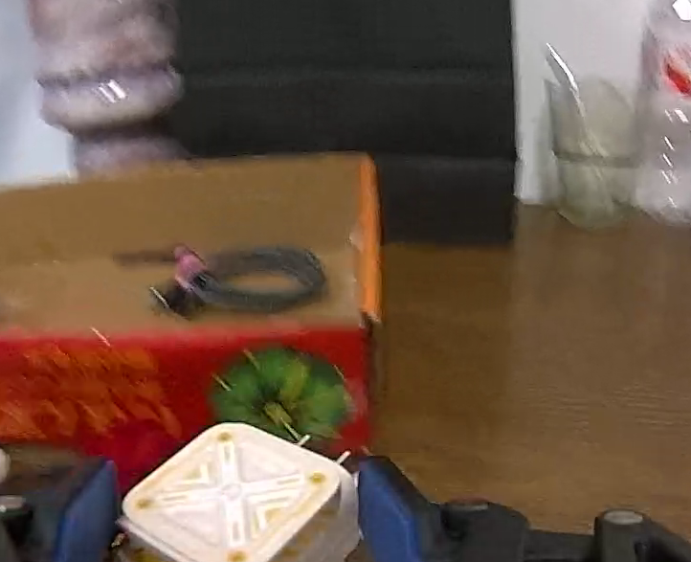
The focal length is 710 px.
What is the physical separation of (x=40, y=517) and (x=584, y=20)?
564 millimetres

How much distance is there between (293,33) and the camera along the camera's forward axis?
49.5cm

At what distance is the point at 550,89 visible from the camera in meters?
0.56

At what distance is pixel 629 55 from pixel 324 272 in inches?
12.54

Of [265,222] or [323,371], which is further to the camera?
[265,222]

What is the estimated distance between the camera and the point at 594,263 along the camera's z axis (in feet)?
1.58

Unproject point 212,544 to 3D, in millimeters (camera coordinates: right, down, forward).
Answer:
(-21, 44, 112)

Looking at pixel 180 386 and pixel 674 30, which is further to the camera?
pixel 674 30

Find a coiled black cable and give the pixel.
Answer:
[247, 280]

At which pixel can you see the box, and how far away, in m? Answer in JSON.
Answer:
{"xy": [84, 380], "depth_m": 0.292}

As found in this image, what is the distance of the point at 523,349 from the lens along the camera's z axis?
0.39 m

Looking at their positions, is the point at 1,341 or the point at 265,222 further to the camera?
the point at 265,222

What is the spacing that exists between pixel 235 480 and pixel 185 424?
0.608 ft

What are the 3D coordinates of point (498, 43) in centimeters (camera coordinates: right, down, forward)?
(10.5, -15.7, 44.9)

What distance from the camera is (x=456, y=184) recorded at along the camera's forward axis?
0.50m

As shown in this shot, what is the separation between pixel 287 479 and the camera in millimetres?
126

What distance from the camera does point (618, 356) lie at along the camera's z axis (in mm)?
374

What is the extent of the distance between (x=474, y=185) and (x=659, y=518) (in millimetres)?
289

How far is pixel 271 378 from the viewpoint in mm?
291
